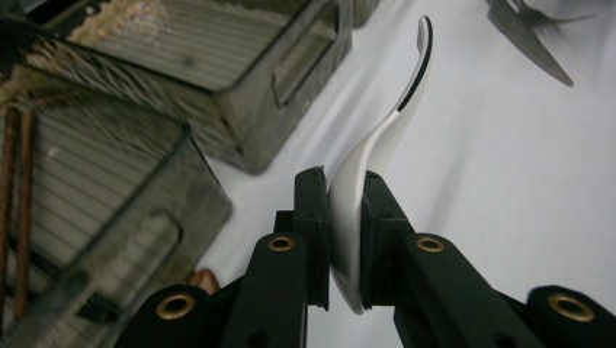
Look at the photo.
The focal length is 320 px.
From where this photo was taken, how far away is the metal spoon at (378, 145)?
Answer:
111 mm
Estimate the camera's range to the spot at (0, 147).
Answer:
252 mm
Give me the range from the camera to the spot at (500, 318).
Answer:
50 mm
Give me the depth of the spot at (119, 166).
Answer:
228 mm
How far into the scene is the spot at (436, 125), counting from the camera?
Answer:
221 mm
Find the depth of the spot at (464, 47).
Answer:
258 mm
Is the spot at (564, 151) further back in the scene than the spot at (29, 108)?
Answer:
No
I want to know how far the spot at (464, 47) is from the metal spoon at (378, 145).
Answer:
203 mm
